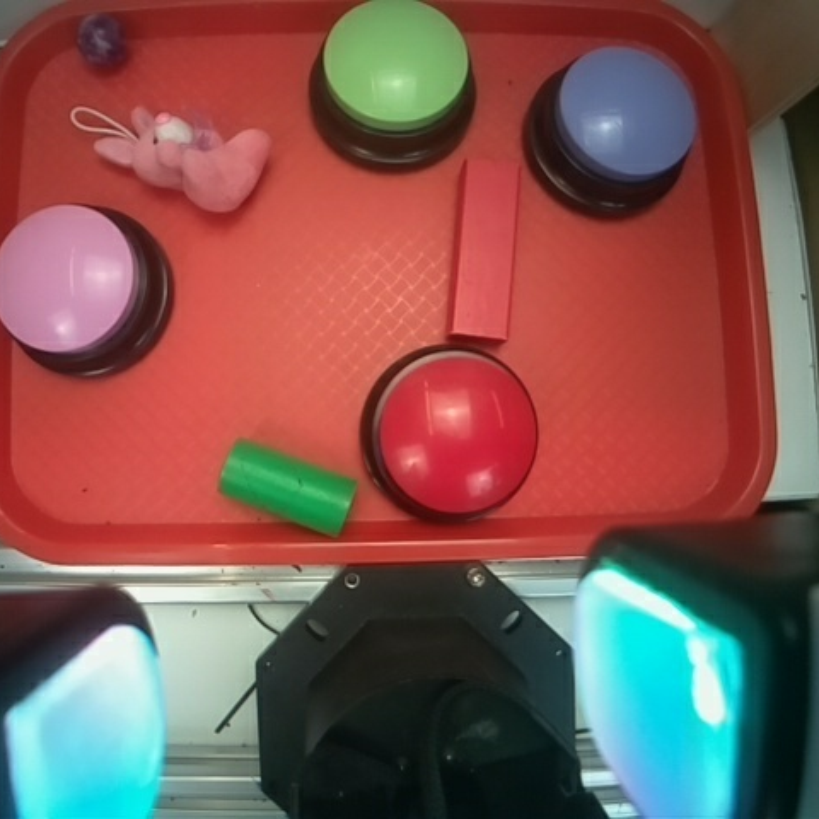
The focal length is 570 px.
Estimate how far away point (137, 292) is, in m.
0.262
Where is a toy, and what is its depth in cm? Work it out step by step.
Location: (178, 154)
Opposite edges: (159, 187), (173, 117)
Span in the image = √((173 − 159)² + (187 − 117)²) = 71 px
Physical span ≈ 3.4 cm
Depth = focal length × physical span ÷ span in the image = 570 × 3.4 ÷ 71 = 27.3 cm
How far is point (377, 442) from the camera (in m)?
0.263
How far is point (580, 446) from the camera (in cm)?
29.2
